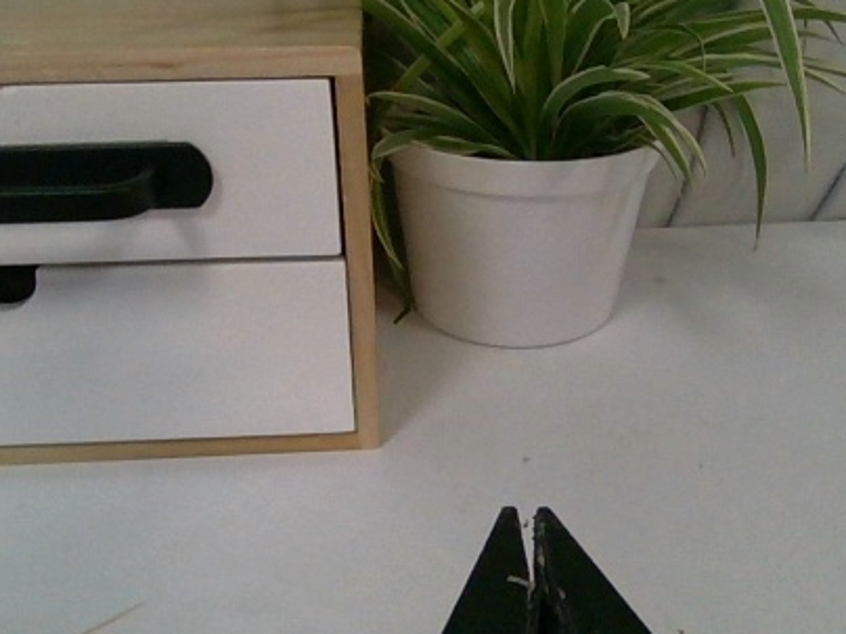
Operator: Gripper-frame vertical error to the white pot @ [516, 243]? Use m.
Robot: Shift 0.126 m down.
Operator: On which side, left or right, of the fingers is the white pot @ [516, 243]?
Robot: From what I can see, right.
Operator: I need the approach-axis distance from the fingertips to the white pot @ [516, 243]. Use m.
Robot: About 0.373 m.
